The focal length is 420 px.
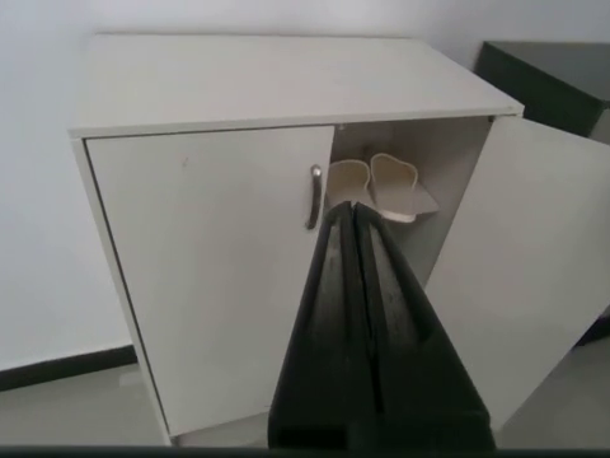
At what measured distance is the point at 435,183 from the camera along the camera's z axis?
0.726 meters

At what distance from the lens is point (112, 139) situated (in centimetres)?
38.7

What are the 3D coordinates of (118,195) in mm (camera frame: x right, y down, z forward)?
(-186, -34, 423)

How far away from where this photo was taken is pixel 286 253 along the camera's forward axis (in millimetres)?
563

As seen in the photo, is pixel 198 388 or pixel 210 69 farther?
pixel 198 388

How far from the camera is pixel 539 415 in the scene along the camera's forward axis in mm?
1100

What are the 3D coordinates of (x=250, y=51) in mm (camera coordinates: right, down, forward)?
(-76, -250, 592)

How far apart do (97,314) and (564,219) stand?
92.4 centimetres

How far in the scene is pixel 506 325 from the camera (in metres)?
0.716

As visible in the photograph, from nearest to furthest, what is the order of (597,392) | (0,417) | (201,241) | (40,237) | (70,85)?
(201,241)
(70,85)
(40,237)
(0,417)
(597,392)

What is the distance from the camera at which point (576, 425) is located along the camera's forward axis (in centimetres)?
109.8

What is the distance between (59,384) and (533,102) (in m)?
1.179

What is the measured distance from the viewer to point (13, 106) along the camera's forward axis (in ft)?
2.065

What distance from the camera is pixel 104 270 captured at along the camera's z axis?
2.769 feet

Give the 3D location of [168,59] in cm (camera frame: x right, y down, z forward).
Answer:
(-17.4, -21.7, 53.9)

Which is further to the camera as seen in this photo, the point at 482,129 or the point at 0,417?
the point at 0,417

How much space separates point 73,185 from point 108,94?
0.356m

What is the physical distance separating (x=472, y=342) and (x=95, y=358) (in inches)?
33.71

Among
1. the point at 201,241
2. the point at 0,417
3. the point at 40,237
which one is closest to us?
the point at 201,241

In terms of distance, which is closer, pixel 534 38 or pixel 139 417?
pixel 534 38

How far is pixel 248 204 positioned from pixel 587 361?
1.264 metres

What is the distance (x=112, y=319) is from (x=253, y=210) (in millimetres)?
634

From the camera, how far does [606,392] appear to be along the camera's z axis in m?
1.172
